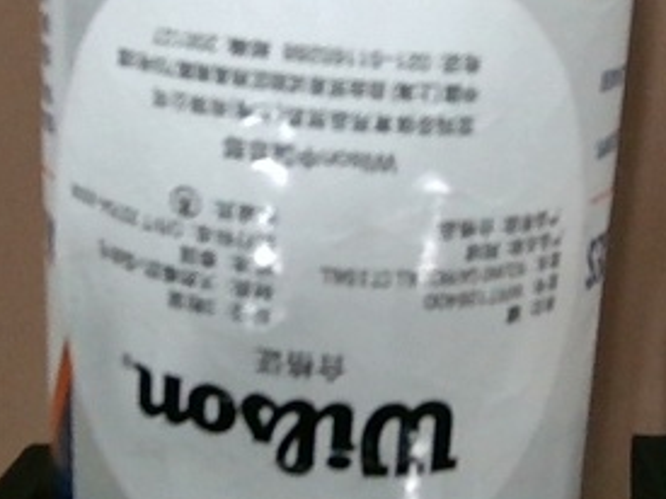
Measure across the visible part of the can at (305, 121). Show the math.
True size ≈ 7.0 cm
Edges: (44, 121), (618, 121)
Size in pixels = 618 - 44 = 574 px
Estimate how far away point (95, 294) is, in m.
0.107
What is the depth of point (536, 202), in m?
0.108
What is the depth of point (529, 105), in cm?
10.7
